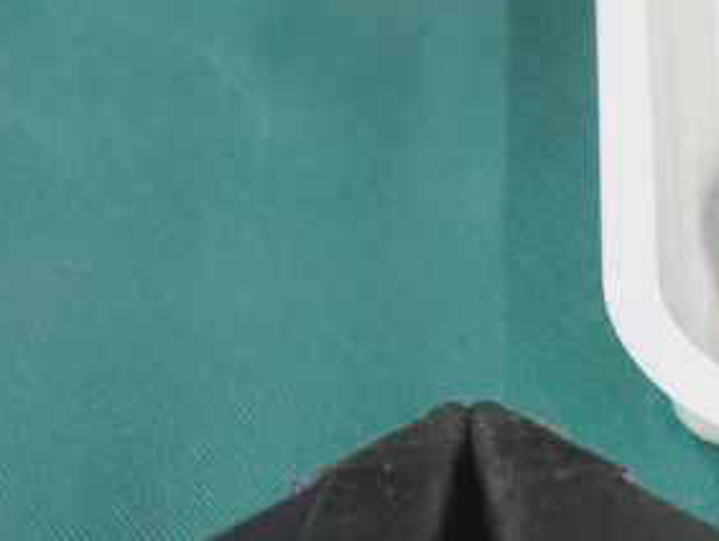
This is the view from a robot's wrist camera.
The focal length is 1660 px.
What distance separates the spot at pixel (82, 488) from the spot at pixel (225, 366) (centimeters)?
4.0 cm
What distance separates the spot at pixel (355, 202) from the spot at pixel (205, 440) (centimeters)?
7.1 cm
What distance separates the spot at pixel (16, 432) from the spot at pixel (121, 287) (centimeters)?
4.1 cm
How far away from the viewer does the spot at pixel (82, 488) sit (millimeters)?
308 mm
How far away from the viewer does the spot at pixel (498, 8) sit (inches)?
16.2 in
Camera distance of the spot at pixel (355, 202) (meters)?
0.364 m
